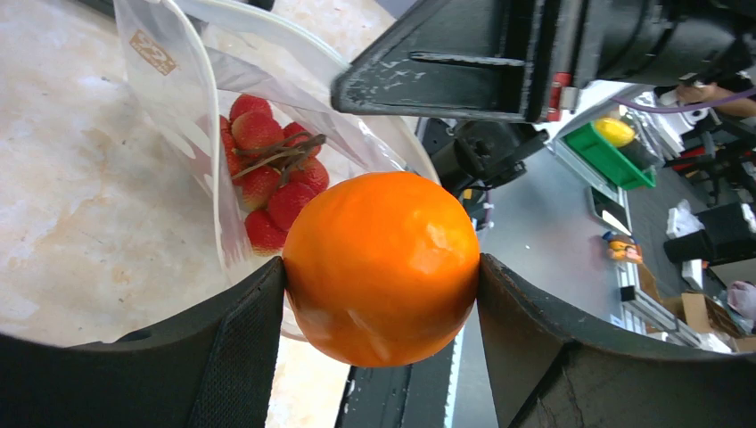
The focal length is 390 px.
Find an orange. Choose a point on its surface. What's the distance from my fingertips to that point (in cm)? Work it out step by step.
Where the fingertips would meet: at (384, 264), depth ≈ 14.9 cm
Orange: at (382, 253), depth ≈ 11.9 cm
Ahead = object depth - fingertip depth = 11.9 - 14.9 = -3.0 cm
Right of the fingertips ≈ -0.1 cm
Down from the fingertips ≈ -0.7 cm
Straight-line distance = sqrt(ahead^2 + right^2 + down^2) = sqrt((-3.0)^2 + (-0.1)^2 + (-0.7)^2) = 3.1 cm
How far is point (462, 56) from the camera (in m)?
0.16
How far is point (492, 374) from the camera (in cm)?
12.3
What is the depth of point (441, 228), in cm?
12.6
